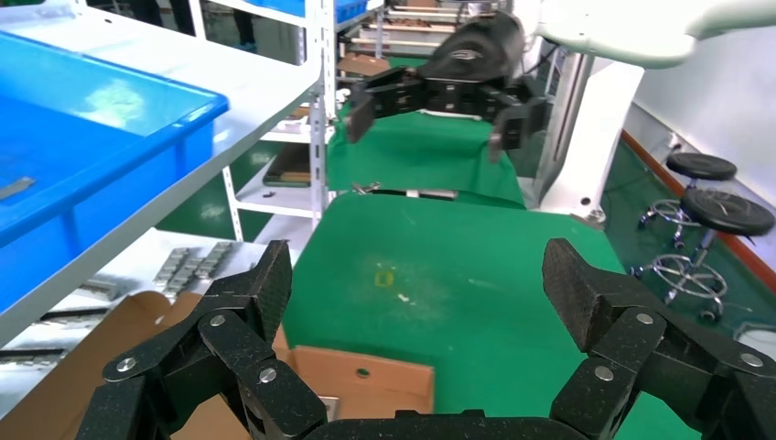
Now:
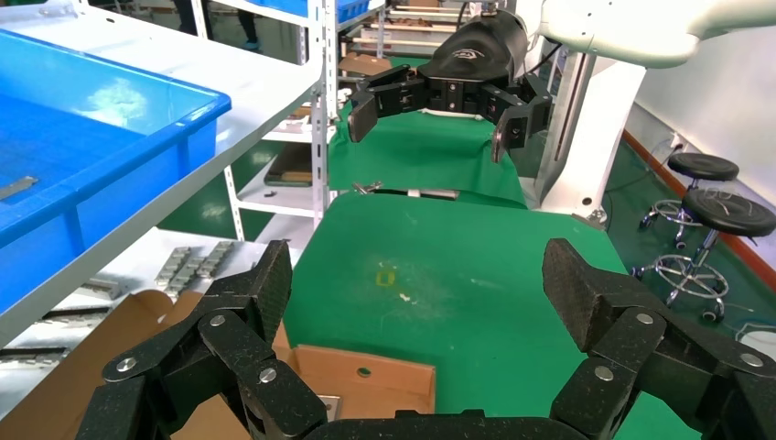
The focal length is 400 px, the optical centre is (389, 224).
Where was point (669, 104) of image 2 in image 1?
[667, 104]
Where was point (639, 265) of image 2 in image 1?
[637, 265]
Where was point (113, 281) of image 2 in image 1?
[112, 282]
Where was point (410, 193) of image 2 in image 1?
[409, 194]
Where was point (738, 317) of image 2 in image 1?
[736, 317]
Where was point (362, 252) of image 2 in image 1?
[361, 253]
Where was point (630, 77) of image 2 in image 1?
[627, 77]
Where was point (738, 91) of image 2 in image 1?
[735, 91]
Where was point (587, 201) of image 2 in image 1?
[585, 201]
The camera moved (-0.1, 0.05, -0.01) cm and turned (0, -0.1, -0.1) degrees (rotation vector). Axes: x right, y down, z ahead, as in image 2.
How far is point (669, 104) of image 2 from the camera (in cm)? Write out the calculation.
In image 1: (667, 104)
Lens distortion: small
Without the rotation = (667, 104) rotated by (0, 0.1, 0.1) degrees = (668, 104)
Shift in x = 668 - 669 = -1 px, too small to triangulate
Estimated depth ≈ 297.6 cm
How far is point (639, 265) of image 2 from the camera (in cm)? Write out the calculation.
In image 1: (637, 265)
Lens distortion: small
Without the rotation = (637, 265) rotated by (0, 0.1, 0.1) degrees = (638, 265)
Shift in x = 638 - 639 = -1 px, too small to triangulate
Estimated depth ≈ 210.0 cm
